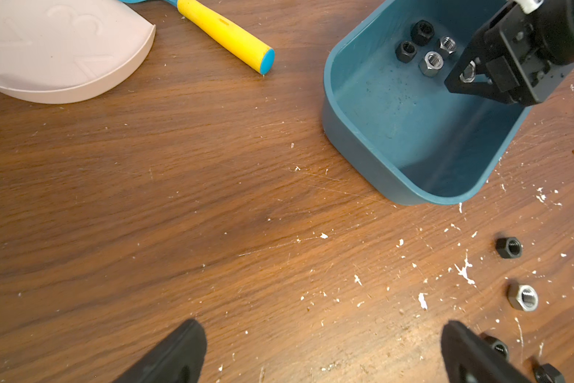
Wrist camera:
Judging by the image, which way, down or up, should the black nut at pixel (x=422, y=30) go to reach the silver nut at pixel (x=522, y=296)? Answer: down
Camera stays still; the silver nut at pixel (x=522, y=296) moves. Right or left to be horizontally centred? Answer: left
is the teal storage box at pixel (x=425, y=141) on the left of the claw? (Y/N) Answer: N
Which way along the image's horizontal axis does the black nut at pixel (x=422, y=30) need to go to meet the silver nut at pixel (x=522, y=296)? Reply with left or right. Answer: right
As seen in the frame, should the teal storage box at pixel (x=425, y=141) be carried up or down to reach the silver nut at pixel (x=522, y=296)? Answer: down
